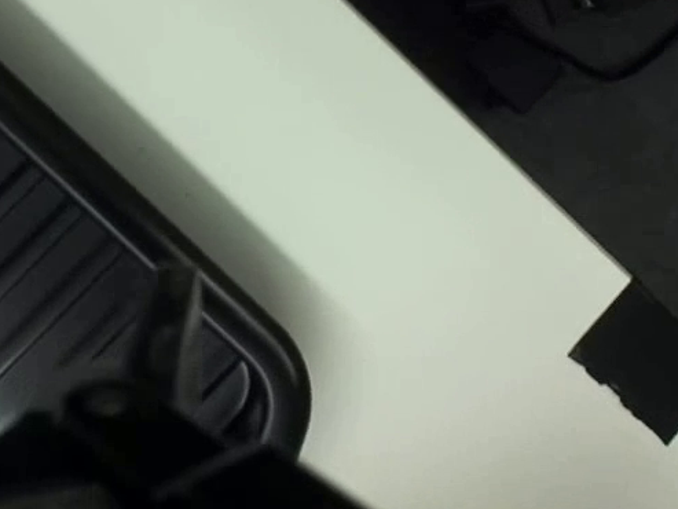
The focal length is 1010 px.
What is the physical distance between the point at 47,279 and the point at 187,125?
0.224 feet

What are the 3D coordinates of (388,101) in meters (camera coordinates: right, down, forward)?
(0.017, -0.052, 0.342)

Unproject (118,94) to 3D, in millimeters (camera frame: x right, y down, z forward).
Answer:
(-73, -53, 327)

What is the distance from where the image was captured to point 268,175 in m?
0.34

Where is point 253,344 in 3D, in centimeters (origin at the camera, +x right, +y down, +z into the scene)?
(-2.7, 2.8, 31.6)

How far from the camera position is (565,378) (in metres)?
0.36

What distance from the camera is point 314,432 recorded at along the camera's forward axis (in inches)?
13.90

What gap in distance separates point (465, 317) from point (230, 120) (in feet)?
0.34

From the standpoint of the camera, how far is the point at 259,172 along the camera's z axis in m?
0.34

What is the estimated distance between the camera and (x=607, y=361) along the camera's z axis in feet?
1.18

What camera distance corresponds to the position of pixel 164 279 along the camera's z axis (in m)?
0.15

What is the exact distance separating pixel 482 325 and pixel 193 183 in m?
0.11

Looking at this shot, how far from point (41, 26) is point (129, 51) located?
30 millimetres

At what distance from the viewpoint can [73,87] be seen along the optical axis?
0.33 m

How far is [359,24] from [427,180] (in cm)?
5.8

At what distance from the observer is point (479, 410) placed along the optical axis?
0.36 m

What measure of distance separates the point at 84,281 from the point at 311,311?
0.08m

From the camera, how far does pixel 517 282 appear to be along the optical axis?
0.35 m
